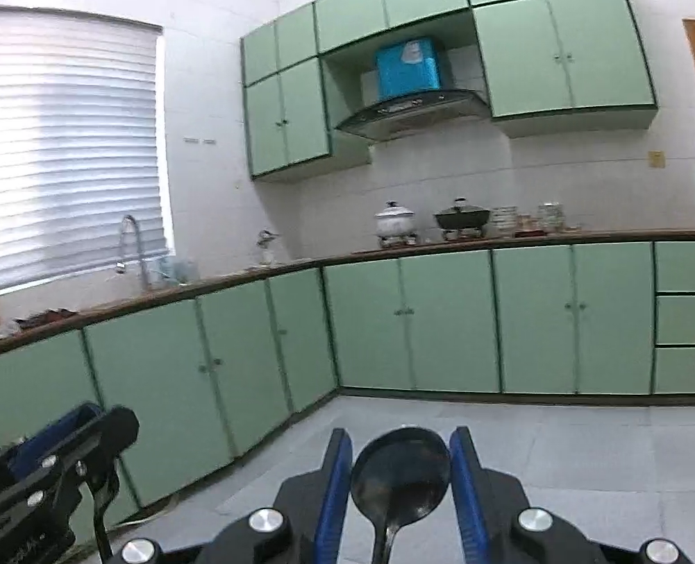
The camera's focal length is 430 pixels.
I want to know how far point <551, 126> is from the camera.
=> Around 1.87 m.
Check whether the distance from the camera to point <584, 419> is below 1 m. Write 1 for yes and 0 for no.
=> 0
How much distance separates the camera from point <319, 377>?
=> Maybe 2.23 m.
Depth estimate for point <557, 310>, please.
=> Close to 1.67 m.
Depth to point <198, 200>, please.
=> Depth: 2.30 m.
